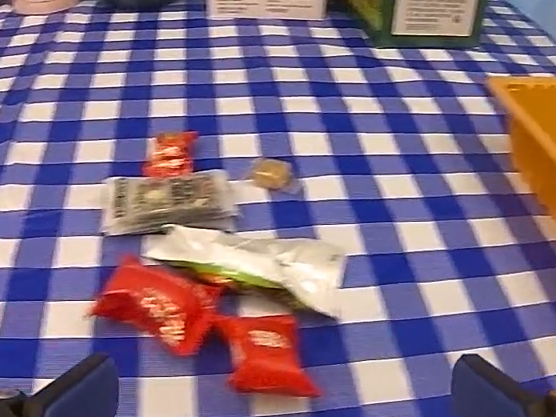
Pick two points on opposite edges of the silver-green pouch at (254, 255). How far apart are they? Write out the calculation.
Real span: about 10.8 cm
Edge pixels: (168, 228), (342, 284)
Span in the image = sqrt((342 - 168)^2 + (284 - 228)^2) = 183 px
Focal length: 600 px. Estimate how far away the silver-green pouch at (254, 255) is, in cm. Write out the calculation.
Distance from the camera = focal length * real span / span in the image = 600 * 10.8 / 183 = 35.4 cm
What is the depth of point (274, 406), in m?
0.29
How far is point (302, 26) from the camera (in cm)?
65.0
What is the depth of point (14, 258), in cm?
35.2
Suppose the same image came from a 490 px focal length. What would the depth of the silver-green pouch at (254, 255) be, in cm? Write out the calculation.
Distance from the camera = focal length * real span / span in the image = 490 * 10.8 / 183 = 28.9 cm
